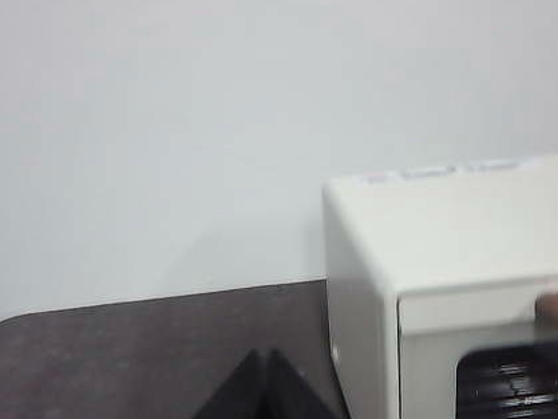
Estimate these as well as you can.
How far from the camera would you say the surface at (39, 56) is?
Looks like 67.1 cm.

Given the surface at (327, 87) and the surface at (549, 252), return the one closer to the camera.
The surface at (549, 252).

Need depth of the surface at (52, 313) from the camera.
About 76.9 cm.

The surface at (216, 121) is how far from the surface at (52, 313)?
Best guess: 32.5 cm.

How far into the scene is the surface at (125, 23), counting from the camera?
Estimated at 66.9 cm.

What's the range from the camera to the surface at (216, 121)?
Approximately 71.2 cm.

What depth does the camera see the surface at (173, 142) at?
About 71.5 cm from the camera.

